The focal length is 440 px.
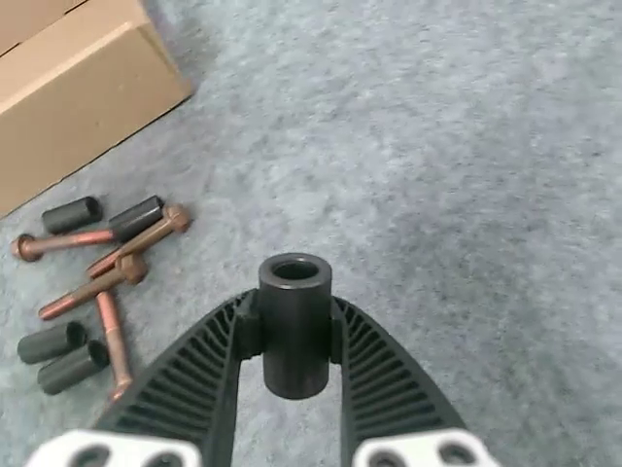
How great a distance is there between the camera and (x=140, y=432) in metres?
0.080

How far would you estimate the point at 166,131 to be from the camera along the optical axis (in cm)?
32.0

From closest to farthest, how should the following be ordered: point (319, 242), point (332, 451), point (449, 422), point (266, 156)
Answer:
point (449, 422) < point (332, 451) < point (319, 242) < point (266, 156)

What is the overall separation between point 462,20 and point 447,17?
1.0 centimetres

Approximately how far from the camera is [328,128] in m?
0.284

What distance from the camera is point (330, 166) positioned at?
27.2 centimetres

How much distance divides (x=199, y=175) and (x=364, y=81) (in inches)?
4.97

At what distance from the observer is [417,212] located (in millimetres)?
245

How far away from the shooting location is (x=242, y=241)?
26.7 centimetres

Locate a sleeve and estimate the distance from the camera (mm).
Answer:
(293, 293), 114 mm

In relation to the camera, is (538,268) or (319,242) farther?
(319,242)

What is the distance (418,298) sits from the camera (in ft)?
0.745

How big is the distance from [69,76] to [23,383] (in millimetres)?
187

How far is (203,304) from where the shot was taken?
0.845 feet

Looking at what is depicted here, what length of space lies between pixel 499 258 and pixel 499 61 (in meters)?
0.127

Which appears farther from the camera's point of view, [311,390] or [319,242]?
[319,242]

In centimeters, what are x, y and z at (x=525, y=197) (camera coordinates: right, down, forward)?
(11.5, -1.6, 23.3)

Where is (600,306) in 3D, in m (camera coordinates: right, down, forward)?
(0.135, 0.036, 0.204)
